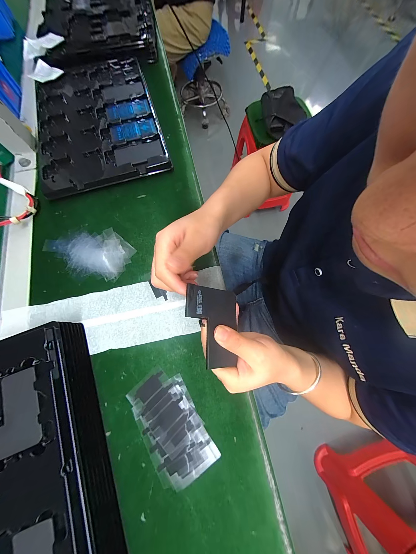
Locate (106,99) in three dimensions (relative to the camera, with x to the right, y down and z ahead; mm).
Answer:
(-210, -365, 367)

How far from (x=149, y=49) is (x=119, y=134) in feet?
0.845

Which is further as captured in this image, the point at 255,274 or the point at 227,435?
the point at 255,274

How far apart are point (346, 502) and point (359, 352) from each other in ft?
3.161

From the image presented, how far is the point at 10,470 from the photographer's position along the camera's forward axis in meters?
0.173

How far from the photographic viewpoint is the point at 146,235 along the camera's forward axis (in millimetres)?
304

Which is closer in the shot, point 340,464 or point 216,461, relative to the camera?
point 216,461

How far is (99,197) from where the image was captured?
1.059ft

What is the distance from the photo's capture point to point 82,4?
41.1 centimetres

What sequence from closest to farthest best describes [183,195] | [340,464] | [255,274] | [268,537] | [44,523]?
[44,523], [268,537], [183,195], [255,274], [340,464]

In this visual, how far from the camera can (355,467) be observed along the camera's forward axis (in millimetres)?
704

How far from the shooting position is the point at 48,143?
1.109ft

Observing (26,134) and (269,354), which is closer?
(269,354)

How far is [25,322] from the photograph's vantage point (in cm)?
26.5

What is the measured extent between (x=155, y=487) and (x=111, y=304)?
0.768ft

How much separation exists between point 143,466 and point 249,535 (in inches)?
5.39

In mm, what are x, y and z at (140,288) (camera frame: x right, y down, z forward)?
(-107, 17, 280)

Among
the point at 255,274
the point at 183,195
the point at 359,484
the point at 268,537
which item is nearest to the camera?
the point at 268,537

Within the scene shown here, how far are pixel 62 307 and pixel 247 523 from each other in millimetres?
359

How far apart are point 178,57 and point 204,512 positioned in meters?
1.649

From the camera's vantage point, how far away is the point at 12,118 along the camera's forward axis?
0.309 metres

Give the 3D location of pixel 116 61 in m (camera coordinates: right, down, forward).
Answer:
(-0.201, -0.474, 0.392)

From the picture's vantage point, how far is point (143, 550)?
198 mm
